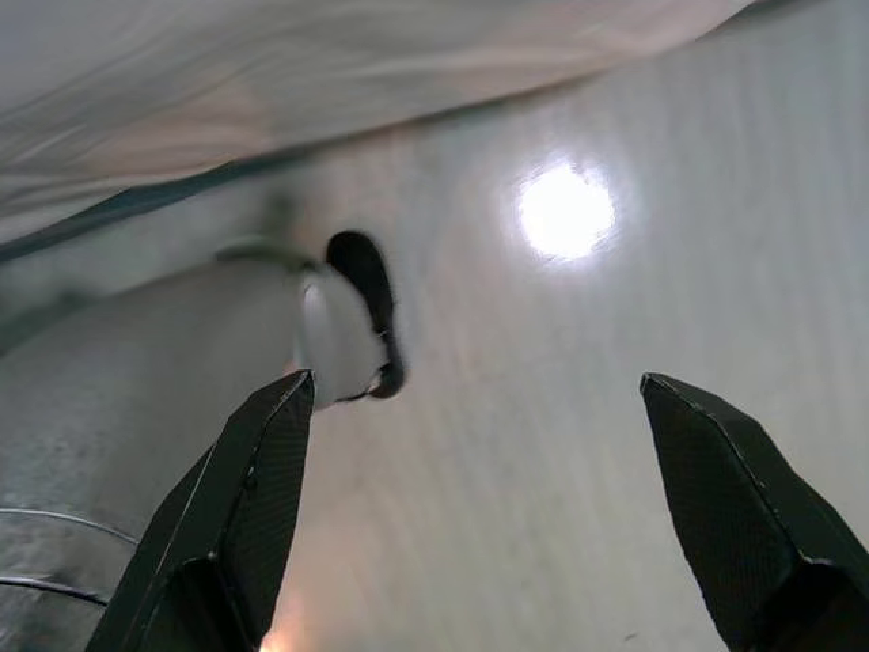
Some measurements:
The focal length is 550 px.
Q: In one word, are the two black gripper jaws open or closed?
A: Open
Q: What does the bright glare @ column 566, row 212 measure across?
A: around 103 mm
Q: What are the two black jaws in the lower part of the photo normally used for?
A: Grasping objects
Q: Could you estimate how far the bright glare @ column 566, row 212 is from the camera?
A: around 600 mm
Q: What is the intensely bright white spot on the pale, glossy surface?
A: A reflection of light
